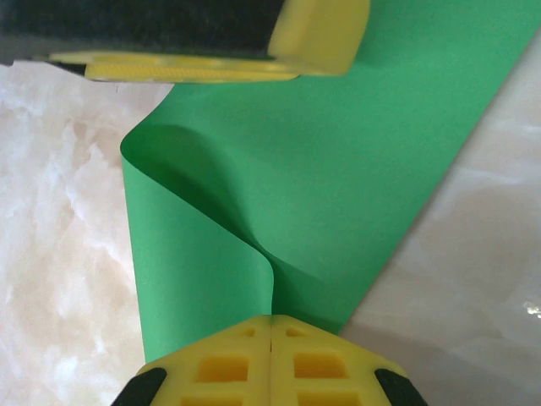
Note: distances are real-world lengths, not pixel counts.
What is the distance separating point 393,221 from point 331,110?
0.117 feet

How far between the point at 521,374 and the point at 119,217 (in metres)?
0.134

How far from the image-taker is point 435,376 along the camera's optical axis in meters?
0.080

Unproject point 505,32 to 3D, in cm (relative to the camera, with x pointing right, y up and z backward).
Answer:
(5.5, 4.1, -7.8)

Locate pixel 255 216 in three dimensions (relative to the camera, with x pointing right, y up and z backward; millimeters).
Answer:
(-5, -3, -101)

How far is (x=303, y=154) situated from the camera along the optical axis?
0.319ft

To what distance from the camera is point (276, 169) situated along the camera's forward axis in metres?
0.100

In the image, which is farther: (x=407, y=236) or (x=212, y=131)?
(x=212, y=131)

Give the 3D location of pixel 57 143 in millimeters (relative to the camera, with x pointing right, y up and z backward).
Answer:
(-100, 30, -154)

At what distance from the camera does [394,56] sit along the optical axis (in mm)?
88

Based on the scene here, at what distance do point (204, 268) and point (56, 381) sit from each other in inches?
3.81

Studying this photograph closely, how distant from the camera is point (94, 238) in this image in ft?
0.450

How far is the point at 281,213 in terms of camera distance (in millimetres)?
97

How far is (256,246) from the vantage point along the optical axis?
0.100m

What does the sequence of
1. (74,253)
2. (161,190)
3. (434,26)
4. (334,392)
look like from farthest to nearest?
(74,253) → (161,190) → (434,26) → (334,392)

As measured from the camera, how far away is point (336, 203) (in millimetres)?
91

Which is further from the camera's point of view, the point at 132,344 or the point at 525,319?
the point at 132,344

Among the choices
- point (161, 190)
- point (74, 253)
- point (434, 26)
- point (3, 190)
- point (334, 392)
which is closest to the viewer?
point (334, 392)

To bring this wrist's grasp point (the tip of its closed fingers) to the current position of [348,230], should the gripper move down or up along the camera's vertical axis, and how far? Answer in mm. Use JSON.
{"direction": "up", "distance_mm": 29}

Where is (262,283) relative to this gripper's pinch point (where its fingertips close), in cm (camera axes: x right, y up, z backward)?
(-0.3, 1.3, -0.4)

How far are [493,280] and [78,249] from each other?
5.86 inches

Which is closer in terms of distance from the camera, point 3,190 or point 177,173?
point 177,173

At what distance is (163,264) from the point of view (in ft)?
0.354

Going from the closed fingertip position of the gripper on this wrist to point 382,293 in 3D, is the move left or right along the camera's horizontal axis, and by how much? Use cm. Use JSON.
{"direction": "right", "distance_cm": 2.9}

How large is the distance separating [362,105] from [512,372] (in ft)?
0.240

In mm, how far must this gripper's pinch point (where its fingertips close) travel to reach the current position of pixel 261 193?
40
